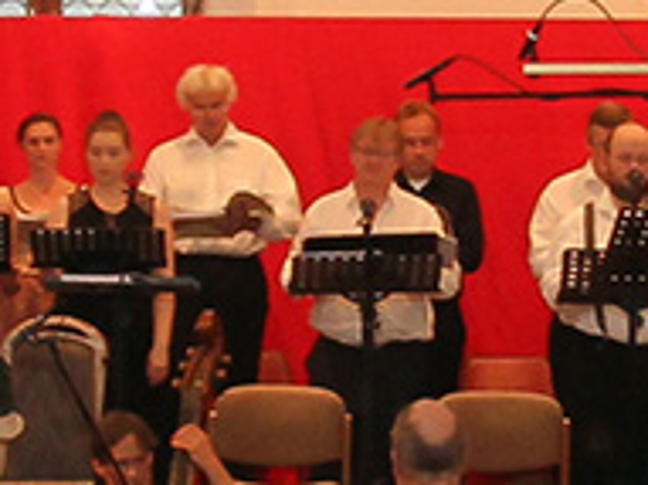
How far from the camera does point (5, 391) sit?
1012cm

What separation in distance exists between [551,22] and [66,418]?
3.03 metres

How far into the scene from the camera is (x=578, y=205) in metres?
11.0

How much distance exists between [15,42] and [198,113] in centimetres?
139

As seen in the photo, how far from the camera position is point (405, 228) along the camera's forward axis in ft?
35.3

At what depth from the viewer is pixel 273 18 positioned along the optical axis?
1231 centimetres

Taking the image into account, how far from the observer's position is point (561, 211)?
1102 cm

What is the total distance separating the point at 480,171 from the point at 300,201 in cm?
74

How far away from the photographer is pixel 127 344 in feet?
35.0

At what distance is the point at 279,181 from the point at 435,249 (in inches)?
70.8

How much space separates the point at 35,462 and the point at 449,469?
3.61 m

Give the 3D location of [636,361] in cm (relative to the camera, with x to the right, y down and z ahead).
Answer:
(104, 40, 1043)

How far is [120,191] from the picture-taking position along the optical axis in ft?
35.5

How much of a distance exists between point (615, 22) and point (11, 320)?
2777mm

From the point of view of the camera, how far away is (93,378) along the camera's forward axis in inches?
408

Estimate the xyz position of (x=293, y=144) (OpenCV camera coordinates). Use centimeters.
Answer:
(-12, -39, 1233)

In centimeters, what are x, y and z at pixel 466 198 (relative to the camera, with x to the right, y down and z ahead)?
(51, -16, 1120)

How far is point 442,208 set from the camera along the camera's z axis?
36.4ft
